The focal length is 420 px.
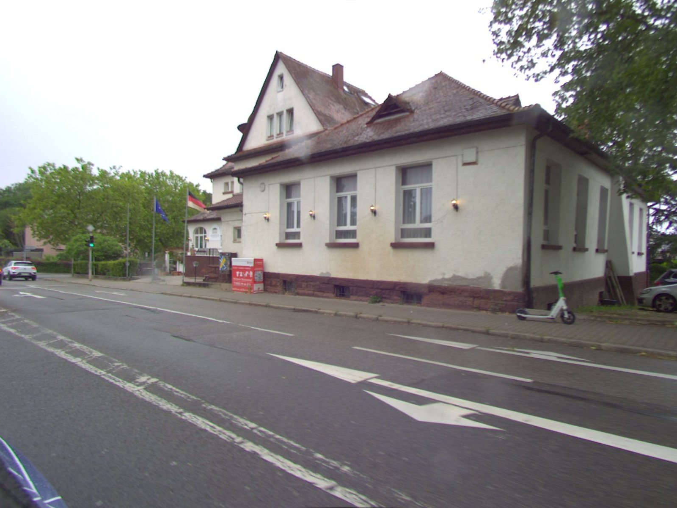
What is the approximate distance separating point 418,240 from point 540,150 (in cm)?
421

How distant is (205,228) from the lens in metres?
33.2

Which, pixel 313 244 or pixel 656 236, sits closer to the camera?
pixel 313 244

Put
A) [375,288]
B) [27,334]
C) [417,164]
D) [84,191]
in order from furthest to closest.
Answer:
[84,191] → [375,288] → [417,164] → [27,334]

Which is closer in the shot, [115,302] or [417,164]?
[417,164]

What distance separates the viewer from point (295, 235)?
1774 cm

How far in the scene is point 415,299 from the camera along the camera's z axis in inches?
516

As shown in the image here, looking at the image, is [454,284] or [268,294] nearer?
[454,284]

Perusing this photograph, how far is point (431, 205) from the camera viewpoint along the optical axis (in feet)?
43.2

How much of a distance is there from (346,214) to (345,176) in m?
1.37

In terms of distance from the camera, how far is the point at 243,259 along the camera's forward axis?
18441 millimetres

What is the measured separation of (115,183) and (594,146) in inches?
1702

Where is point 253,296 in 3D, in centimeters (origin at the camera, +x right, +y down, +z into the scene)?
(-332, 165, 1676)

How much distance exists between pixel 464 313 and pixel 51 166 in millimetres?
44044

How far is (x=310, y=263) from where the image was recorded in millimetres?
16311

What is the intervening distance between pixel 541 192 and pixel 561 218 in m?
1.87

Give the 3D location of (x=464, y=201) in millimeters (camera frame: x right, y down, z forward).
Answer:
(3560, -1435, 11818)

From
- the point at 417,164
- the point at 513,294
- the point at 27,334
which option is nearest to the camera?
the point at 27,334

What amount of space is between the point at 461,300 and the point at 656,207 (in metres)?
25.2

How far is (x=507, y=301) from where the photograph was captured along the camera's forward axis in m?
10.9

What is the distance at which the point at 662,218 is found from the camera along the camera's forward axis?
30622 millimetres

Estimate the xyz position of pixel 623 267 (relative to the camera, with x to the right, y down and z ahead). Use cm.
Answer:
(1162, 54, 1684)

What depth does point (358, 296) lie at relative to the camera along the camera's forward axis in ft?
47.7
